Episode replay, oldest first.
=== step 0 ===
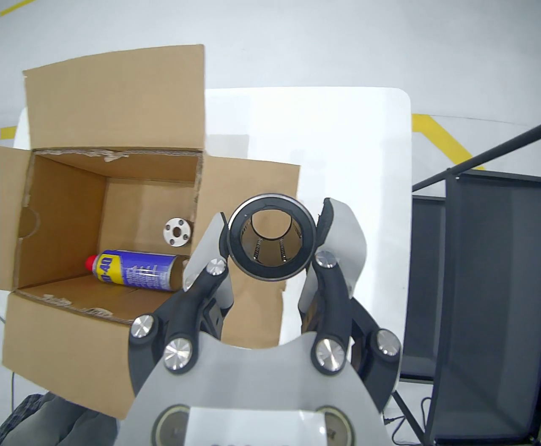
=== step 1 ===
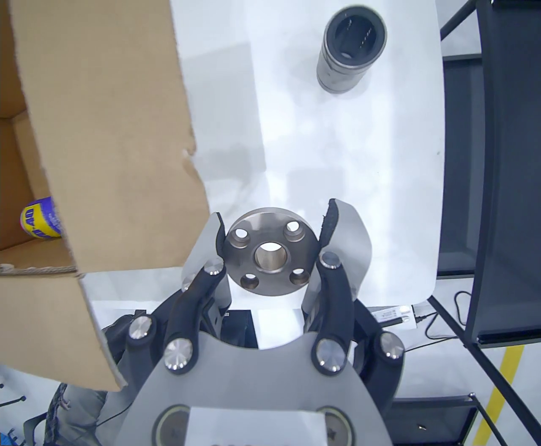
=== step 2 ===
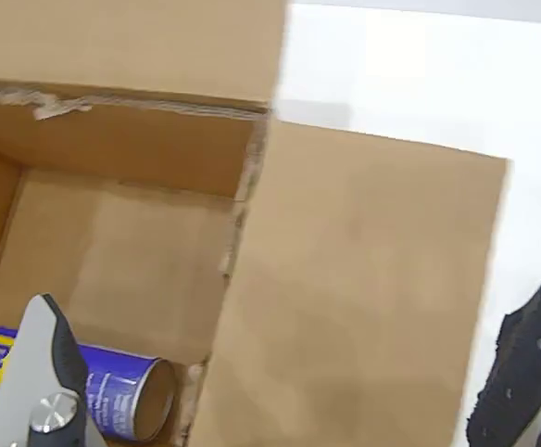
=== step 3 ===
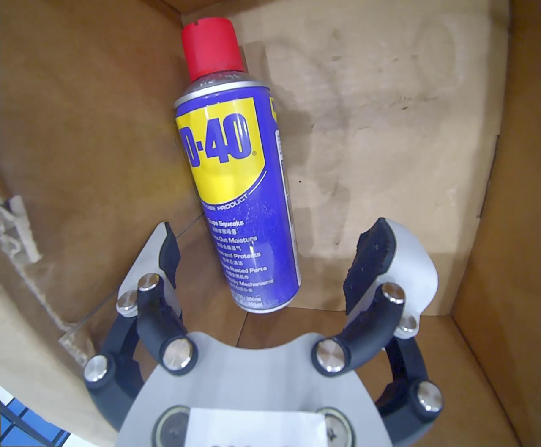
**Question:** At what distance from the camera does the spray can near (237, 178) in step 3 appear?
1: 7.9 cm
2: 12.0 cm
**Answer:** 2

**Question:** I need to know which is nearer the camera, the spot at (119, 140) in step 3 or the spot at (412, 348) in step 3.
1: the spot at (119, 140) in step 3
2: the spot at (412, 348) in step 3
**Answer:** 2

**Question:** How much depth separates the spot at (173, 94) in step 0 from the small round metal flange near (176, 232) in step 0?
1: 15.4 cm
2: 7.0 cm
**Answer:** 1

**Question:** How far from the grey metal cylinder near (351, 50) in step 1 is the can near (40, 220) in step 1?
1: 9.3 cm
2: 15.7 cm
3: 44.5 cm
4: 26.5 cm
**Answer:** 3

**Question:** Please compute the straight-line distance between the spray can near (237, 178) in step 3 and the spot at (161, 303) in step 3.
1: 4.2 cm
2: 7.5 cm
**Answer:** 2

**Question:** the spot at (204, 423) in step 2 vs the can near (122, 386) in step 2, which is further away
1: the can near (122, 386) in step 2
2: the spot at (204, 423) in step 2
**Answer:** 1

